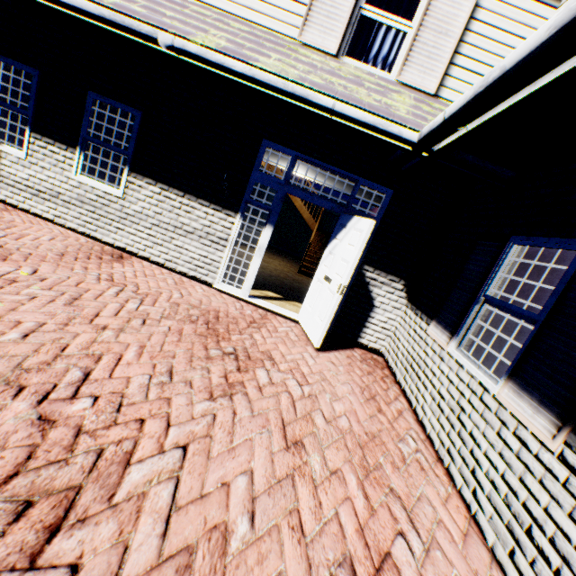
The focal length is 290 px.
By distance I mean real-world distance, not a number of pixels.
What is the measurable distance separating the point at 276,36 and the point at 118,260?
15.5 feet

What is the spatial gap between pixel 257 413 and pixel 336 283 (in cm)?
254

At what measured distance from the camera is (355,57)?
201 inches

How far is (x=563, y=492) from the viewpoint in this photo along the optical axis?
77.4 inches

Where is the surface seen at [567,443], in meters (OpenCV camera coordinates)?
(2.00, 1.11, 2.06)

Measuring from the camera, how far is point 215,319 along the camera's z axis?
455cm

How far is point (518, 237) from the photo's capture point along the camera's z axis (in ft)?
10.9

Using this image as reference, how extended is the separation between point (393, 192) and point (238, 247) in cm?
716

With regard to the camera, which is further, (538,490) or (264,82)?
(264,82)

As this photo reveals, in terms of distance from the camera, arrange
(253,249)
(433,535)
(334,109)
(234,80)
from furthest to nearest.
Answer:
(253,249)
(234,80)
(334,109)
(433,535)

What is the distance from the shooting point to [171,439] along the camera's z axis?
2170mm

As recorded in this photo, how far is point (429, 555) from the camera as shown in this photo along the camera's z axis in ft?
6.91

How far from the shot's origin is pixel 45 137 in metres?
5.49

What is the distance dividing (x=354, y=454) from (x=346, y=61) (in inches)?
227

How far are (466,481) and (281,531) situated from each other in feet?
6.51

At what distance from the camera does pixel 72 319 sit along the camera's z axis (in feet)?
10.1

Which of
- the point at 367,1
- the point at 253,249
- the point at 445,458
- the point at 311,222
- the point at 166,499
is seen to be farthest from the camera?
the point at 311,222

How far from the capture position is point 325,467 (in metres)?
2.51

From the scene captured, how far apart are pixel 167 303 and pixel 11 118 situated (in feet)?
17.7

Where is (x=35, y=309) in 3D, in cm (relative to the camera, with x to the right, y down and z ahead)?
(-263, 22, 300)

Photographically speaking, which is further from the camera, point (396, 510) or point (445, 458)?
point (445, 458)

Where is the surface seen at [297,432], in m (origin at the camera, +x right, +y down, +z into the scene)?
(0.09, 1.40, 2.80)

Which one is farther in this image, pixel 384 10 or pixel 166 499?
pixel 384 10
